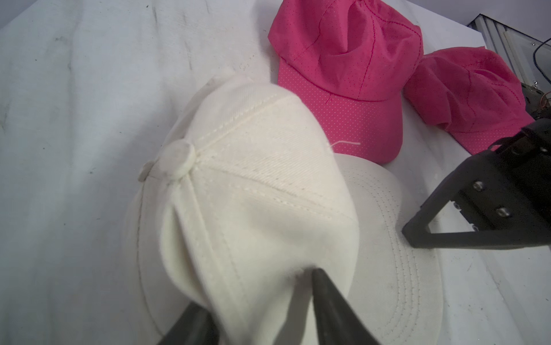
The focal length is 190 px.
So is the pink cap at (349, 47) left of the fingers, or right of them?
Right, judging by the image.
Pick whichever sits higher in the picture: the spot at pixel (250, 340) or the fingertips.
The fingertips are higher in the picture.
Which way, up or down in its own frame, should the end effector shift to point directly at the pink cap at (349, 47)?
You'd move up.
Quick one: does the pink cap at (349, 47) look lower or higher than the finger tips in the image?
The pink cap at (349, 47) is higher in the image.
